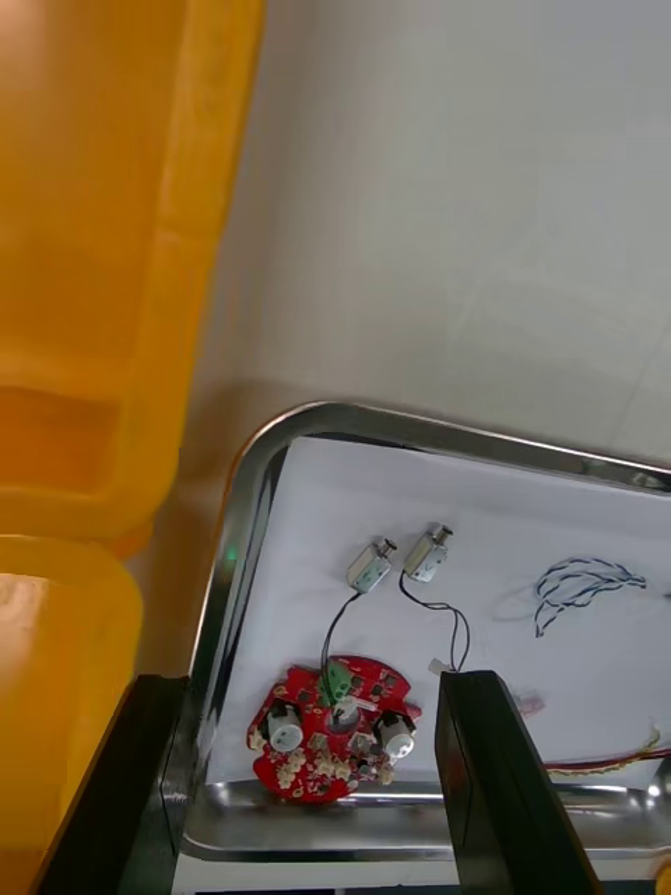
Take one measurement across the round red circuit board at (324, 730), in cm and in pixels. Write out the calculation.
Real size ≈ 9.2 cm
Edge pixels: (251, 748), (417, 709)
Size in pixels = √((417 - 251)² + (748 - 709)²) = 171 px
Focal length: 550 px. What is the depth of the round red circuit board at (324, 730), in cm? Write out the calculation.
Depth = focal length × real size / size in pixels = 550 × 9.2 / 171 = 29.6 cm
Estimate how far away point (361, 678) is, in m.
0.284
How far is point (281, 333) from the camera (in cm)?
21.7
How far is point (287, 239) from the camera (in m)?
0.204
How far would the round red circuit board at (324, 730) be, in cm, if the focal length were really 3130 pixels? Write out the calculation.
Depth = focal length × real size / size in pixels = 3130 × 9.2 / 171 = 168.4 cm
